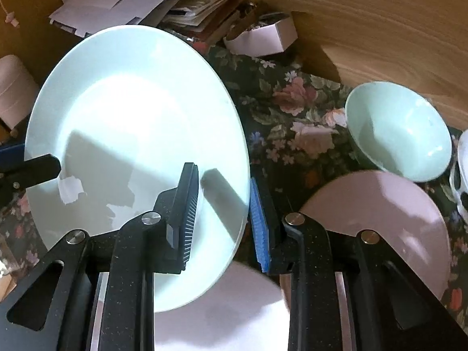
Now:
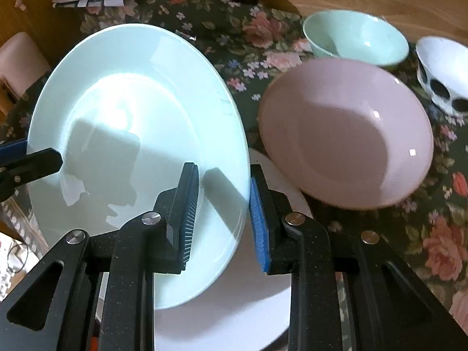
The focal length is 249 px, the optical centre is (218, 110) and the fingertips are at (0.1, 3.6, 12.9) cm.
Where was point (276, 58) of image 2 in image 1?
[306, 137]
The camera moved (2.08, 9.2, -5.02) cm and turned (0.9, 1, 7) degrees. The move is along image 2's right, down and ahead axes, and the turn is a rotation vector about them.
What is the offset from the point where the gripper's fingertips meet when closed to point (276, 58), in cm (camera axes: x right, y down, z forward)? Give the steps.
Match in image 1: (306, 137)
Lens distortion: small
Corrected for the turn = (306, 137) rotated by (-0.9, -1, -7) degrees = (304, 130)
Parallax in y = 130 - 58 = 72 px
Pixels from centre = 130 - 110 = 20 px
Depth = (focal length · move down - pixels from centre · move ahead) / parallax = (249 · 9.2 - 20 · (-5.02)) / 72 = (2290.8 - (-100.4)) / 72 = 2391.2 / 72 = 33.2 cm
Right of the camera ≈ 8.0 cm
Down from the camera ≈ -7.2 cm
Offset = (right, down, depth) - fingertips = (8.0, -7.2, 33.2) - (0.1, 3.6, 12.9) = (7.9, -10.8, 20.3) cm
Between the fingers? no
